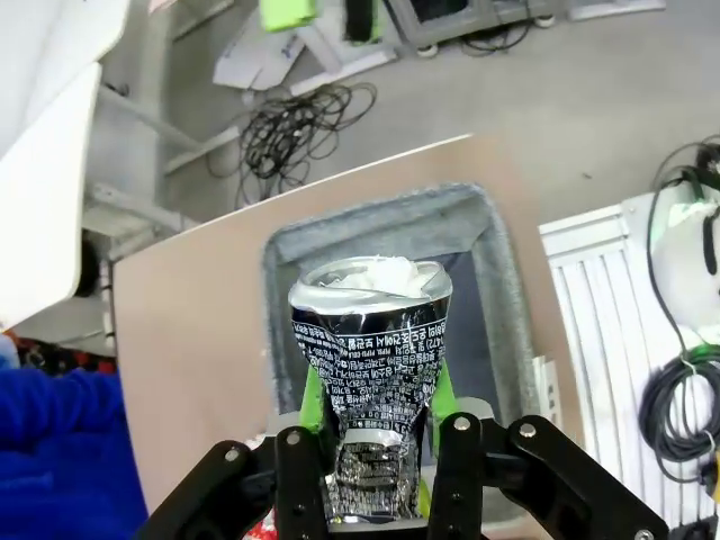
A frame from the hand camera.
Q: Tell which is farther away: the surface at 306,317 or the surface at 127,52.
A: The surface at 127,52, I'd say.
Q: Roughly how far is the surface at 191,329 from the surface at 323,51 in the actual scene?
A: It's about 1293 millimetres.
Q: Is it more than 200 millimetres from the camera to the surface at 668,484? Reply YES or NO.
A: YES
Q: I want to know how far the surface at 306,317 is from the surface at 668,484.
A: Looks like 575 millimetres.
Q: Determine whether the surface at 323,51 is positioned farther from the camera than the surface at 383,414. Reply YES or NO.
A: YES
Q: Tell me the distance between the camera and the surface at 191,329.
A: The surface at 191,329 sits about 502 millimetres away.
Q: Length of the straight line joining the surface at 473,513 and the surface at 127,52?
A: ~2318 millimetres
